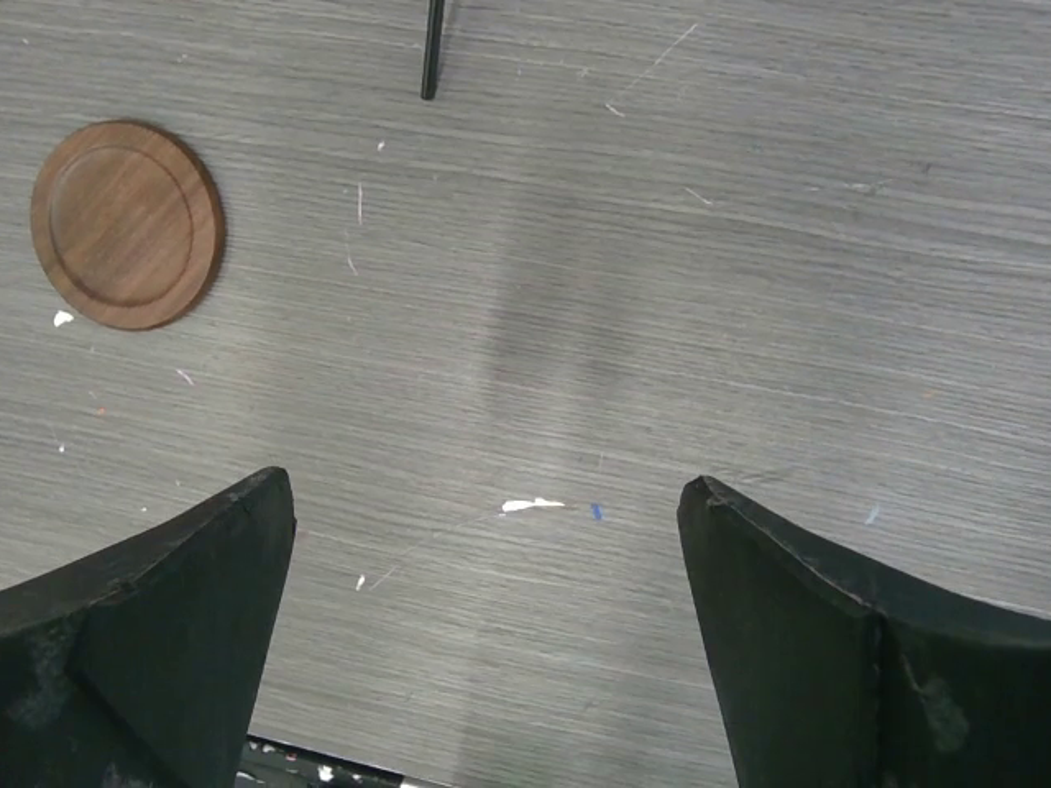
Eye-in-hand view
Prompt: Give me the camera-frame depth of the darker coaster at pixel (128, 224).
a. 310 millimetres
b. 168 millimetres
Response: a.

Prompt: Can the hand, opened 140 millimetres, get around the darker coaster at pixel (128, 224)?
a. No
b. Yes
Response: b.

